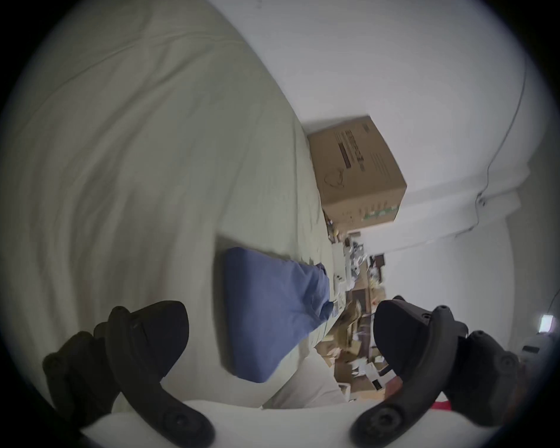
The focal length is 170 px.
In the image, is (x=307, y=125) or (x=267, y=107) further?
(x=307, y=125)

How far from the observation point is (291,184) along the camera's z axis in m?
0.466

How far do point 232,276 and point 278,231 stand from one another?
0.528ft

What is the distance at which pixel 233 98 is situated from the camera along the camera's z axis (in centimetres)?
26.6

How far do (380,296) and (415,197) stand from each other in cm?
156.4

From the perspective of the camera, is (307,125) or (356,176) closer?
(356,176)

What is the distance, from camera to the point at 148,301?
88mm

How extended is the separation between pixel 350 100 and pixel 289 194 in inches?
36.92

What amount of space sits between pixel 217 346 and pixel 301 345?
0.942 ft

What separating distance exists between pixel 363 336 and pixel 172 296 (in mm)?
3413

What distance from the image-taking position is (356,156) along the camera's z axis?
2.934 feet

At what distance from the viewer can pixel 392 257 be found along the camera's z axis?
8.858 feet

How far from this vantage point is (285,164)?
45.5cm

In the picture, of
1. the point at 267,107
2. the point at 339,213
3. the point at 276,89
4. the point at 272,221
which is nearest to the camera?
the point at 272,221

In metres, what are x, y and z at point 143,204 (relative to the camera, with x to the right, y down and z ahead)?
(-0.107, -0.015, 0.103)

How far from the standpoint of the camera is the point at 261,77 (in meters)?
0.473

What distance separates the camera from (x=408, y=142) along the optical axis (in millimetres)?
1091

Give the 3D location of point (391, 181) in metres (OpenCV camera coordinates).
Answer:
(0.596, -0.230, 0.754)

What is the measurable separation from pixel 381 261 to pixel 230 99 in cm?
335.3

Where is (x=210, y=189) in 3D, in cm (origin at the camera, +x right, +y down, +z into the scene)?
(-7.9, -4.0, 17.8)

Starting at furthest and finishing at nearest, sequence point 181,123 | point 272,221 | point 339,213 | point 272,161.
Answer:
point 339,213
point 272,161
point 272,221
point 181,123

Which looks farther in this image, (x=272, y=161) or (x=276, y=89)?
(x=276, y=89)

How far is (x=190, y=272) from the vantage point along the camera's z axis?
0.132 m
